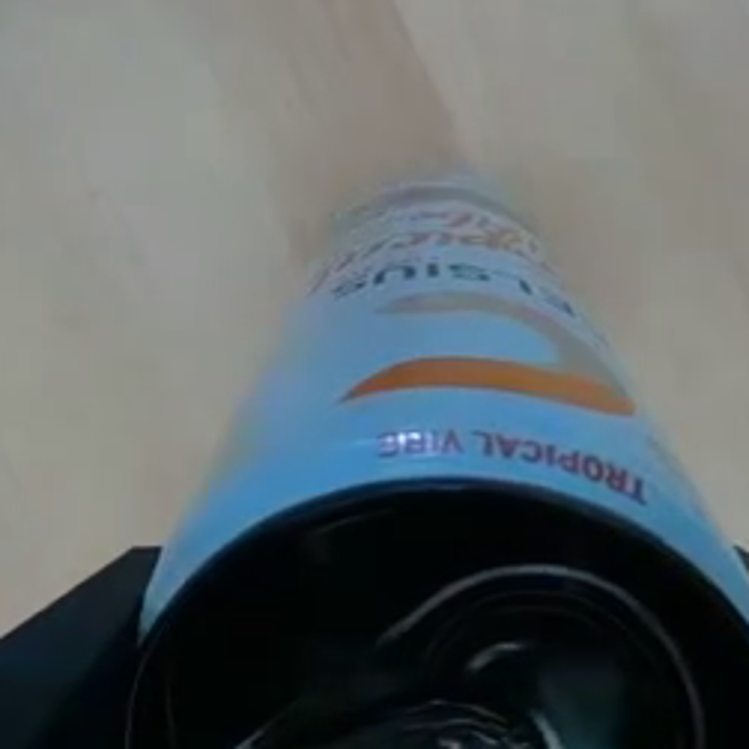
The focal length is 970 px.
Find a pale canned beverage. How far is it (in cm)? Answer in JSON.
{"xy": [455, 723], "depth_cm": 7.5}
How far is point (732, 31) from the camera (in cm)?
21.7
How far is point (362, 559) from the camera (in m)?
0.07
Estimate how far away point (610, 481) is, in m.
0.07
